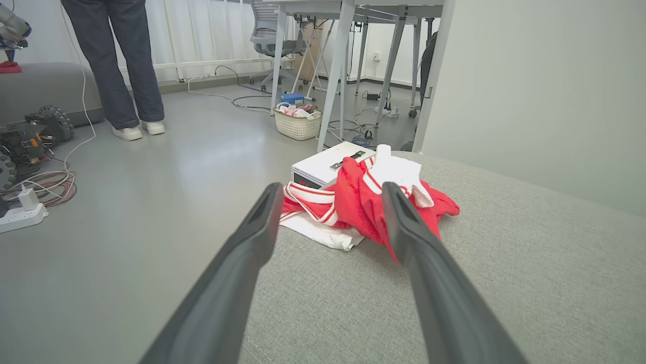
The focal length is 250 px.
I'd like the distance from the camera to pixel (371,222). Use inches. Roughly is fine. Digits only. 11
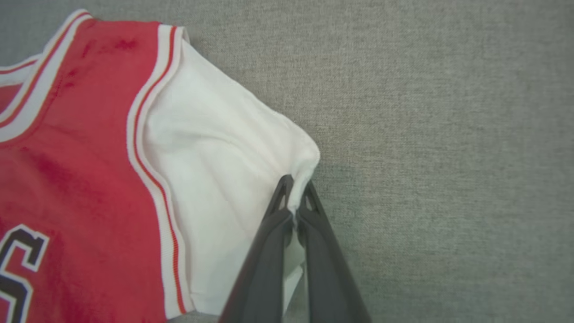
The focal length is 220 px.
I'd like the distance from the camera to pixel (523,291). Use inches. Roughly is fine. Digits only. 4
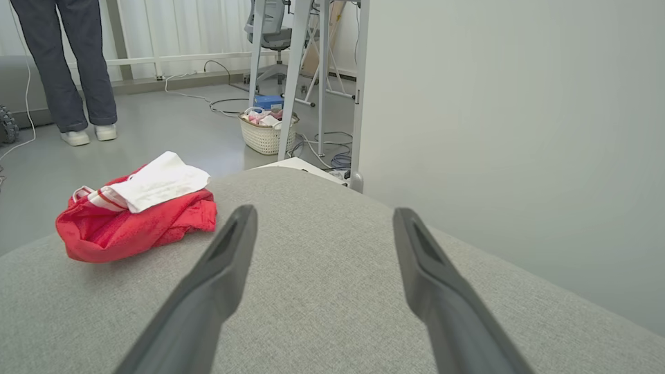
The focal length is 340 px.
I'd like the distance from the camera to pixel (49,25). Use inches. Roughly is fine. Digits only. 52
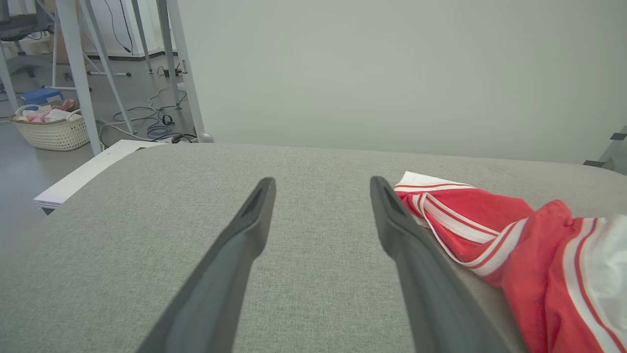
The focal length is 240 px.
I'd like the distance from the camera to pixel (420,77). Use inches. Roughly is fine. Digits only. 22
